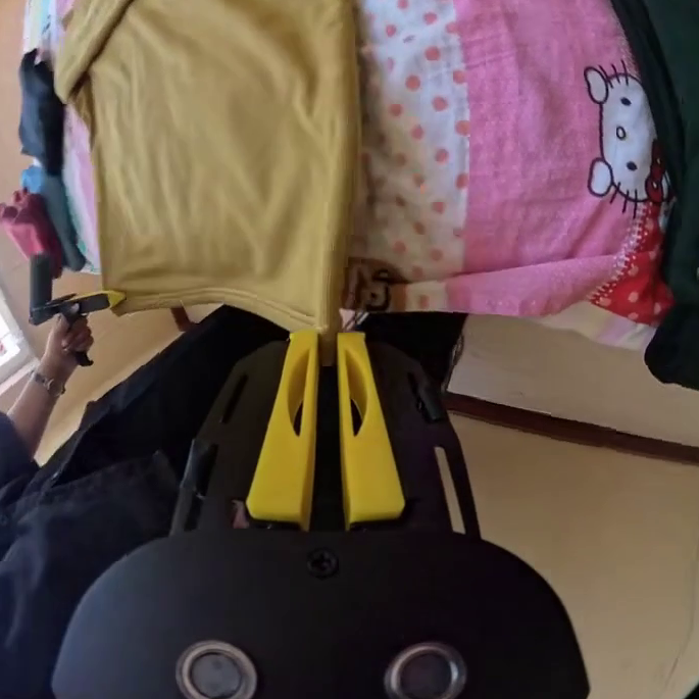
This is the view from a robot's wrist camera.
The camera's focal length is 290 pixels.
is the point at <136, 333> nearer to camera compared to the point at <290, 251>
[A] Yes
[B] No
B

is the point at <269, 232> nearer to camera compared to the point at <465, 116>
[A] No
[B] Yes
A

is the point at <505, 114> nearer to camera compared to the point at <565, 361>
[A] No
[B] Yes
B

